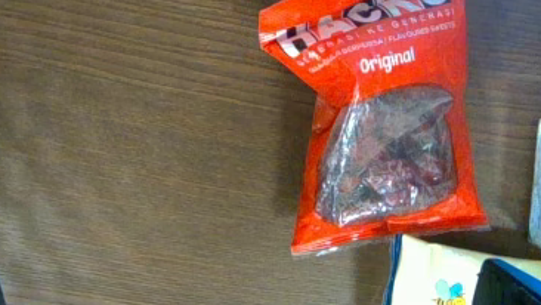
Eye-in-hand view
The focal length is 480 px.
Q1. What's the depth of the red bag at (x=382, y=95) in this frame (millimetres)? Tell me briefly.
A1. The camera is 230 mm from the red bag at (x=382, y=95).

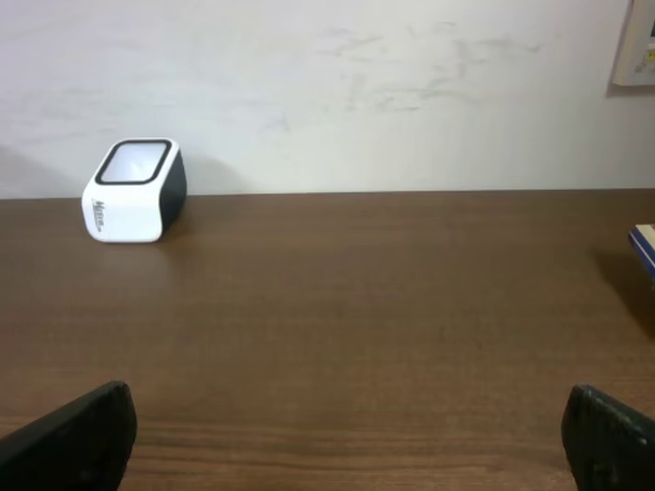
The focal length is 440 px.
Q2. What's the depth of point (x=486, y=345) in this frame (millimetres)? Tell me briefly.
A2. The camera is 350 mm from point (x=486, y=345).

